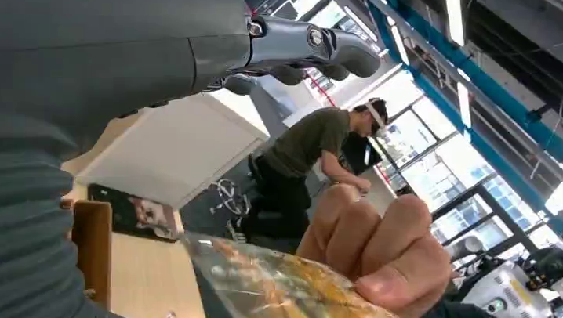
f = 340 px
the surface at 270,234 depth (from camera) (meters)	2.16
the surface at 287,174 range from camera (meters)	2.12
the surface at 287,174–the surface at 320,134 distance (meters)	0.32
